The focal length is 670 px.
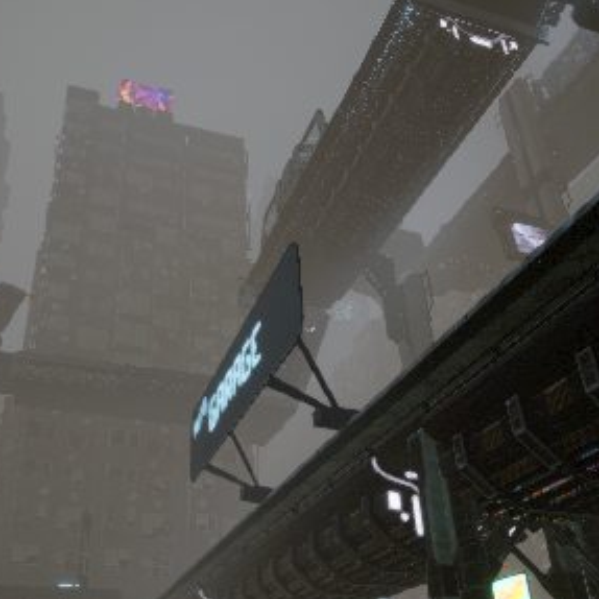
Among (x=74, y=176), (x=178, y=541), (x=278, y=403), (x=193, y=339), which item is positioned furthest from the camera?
(x=74, y=176)

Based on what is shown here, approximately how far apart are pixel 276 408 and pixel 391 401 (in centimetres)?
3164

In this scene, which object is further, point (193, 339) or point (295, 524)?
point (193, 339)

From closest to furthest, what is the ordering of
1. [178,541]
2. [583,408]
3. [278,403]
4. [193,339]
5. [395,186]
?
1. [583,408]
2. [395,186]
3. [278,403]
4. [178,541]
5. [193,339]

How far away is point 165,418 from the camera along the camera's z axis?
144ft

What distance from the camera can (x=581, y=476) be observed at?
911 centimetres

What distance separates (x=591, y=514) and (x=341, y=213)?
885 inches

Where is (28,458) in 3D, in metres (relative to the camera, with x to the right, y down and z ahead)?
(-18.94, 11.05, 43.76)

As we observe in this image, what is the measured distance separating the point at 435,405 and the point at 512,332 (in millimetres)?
1940

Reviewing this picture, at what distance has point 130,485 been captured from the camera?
45398 millimetres

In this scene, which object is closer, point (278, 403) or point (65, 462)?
point (278, 403)

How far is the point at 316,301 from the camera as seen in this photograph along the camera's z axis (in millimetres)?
39057

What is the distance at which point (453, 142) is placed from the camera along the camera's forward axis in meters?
30.2

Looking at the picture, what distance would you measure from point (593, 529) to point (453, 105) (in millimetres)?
18929

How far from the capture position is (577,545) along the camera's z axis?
11261 mm

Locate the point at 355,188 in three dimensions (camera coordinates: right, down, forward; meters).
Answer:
(2.29, -4.60, 30.57)

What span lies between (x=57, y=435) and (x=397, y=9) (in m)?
34.6

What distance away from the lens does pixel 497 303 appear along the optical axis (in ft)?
30.1

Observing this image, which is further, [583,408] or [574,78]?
[574,78]

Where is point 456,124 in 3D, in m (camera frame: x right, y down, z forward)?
(5.88, -6.54, 27.90)

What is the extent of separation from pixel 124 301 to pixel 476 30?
3625 cm

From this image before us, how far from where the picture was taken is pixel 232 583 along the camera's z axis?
19.9 meters

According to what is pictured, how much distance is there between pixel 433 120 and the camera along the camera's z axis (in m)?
27.4
